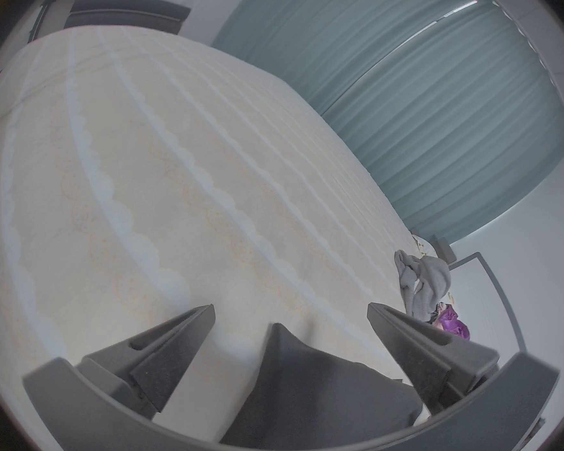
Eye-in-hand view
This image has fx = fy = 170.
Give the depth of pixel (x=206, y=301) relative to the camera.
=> ~9.5 centimetres
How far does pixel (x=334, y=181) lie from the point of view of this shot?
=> ~36.4 centimetres
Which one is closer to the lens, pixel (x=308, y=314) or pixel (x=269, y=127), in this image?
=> Pixel (x=308, y=314)
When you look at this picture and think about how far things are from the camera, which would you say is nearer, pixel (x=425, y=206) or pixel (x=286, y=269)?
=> Pixel (x=286, y=269)
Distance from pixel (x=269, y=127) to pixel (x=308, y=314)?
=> ~31.0 centimetres
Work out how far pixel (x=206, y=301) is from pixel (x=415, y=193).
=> ~163.1 centimetres
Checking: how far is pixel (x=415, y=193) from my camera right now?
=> ~116.9 centimetres
